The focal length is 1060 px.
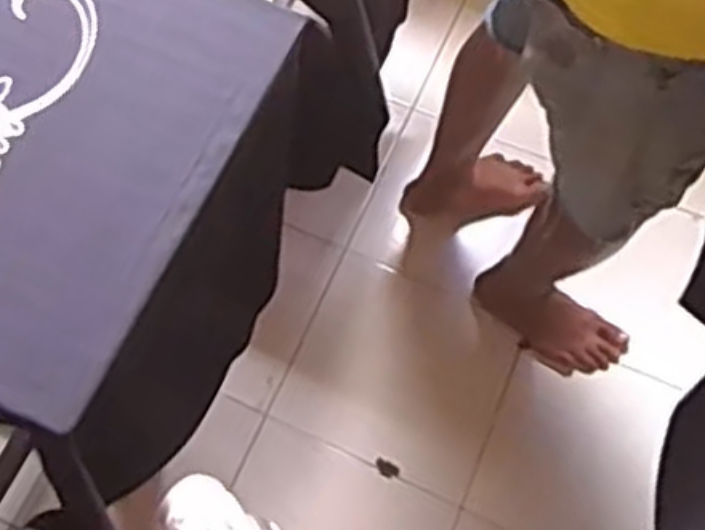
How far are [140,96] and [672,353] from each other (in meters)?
1.122

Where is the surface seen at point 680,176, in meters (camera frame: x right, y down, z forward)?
(0.357, -0.101, 1.220)

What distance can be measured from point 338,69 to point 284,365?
841mm

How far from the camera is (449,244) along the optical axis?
1851 mm

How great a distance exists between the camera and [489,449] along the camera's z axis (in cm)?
173.1

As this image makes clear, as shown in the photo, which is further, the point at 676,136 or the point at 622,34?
the point at 676,136

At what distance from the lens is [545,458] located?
1751mm

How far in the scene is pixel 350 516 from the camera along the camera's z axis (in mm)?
1652

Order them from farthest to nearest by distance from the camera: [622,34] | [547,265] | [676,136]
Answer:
[547,265] > [676,136] > [622,34]

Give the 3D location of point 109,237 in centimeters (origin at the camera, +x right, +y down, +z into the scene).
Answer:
(-18.2, -2.0, 78.2)

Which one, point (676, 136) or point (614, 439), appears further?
point (614, 439)

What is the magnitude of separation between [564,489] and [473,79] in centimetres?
64.8

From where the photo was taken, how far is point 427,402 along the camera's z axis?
1.767 meters

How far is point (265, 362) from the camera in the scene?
5.727 ft

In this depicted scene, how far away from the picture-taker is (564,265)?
1.640 m

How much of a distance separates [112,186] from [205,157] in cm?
7.6

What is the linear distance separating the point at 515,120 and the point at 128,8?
113.3 centimetres

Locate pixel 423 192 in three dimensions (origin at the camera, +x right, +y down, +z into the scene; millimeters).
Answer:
(119, -126, 1837)

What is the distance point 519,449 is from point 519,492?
0.065 m

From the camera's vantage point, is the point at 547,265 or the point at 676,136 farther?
the point at 547,265

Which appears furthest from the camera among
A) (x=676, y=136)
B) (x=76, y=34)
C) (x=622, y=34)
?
(x=676, y=136)

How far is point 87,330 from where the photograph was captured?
0.758 meters

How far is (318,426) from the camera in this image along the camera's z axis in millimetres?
1710
